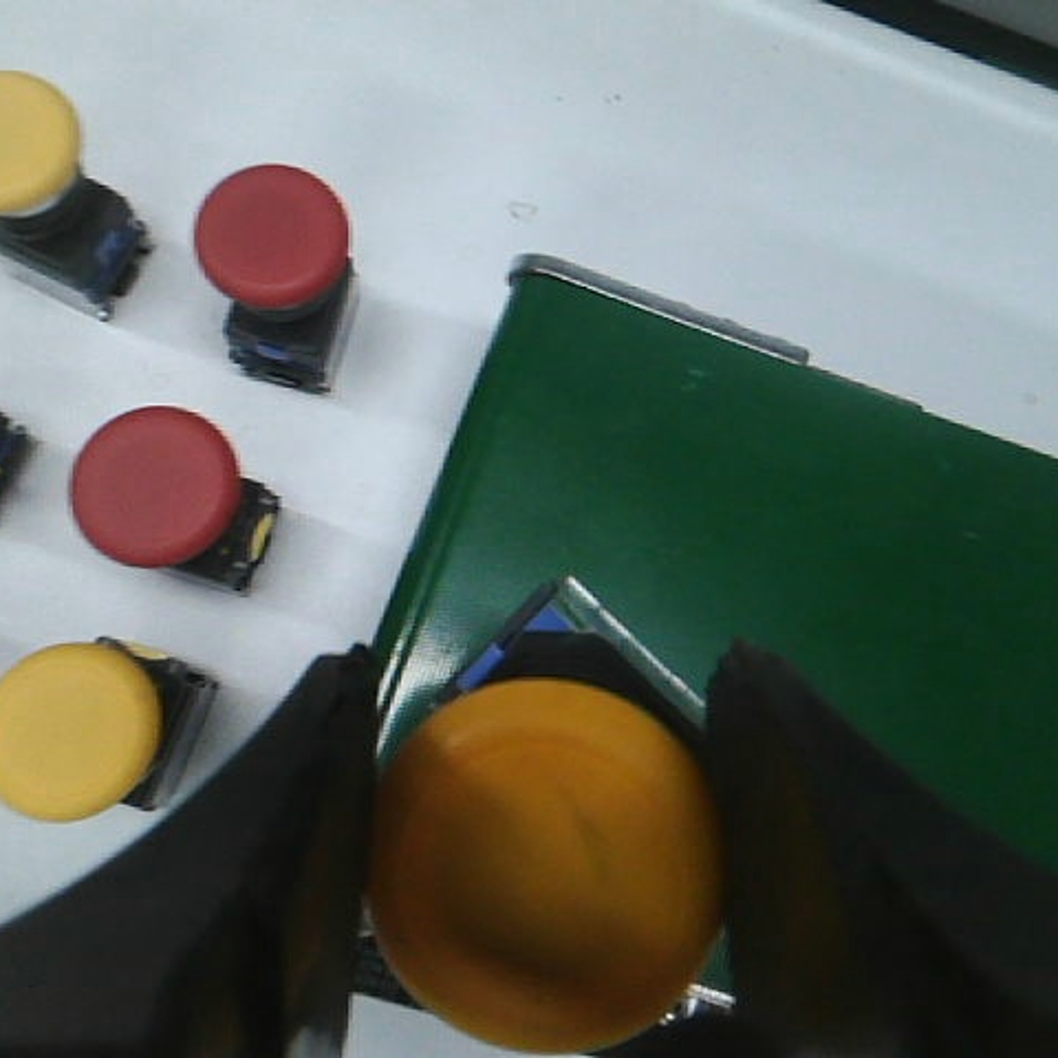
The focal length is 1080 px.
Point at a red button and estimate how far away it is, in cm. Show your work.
Position in the image: (272, 225)
Edges: (197, 238), (349, 238)
Size in the image = 349 − 197 = 152 px
Actual size ≈ 3.7 cm
Depth = focal length × actual size ÷ size in the image = 1080 × 3.7 ÷ 152 = 26.3 cm
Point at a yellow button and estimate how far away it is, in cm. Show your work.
Position in the image: (71, 721)
Edges: (70, 644), (70, 818)
Size in the image = 818 − 644 = 174 px
Actual size ≈ 3.7 cm
Depth = focal length × actual size ÷ size in the image = 1080 × 3.7 ÷ 174 = 23.0 cm
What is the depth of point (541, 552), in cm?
26.3
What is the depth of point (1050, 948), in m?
0.07
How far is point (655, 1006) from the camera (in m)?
0.11
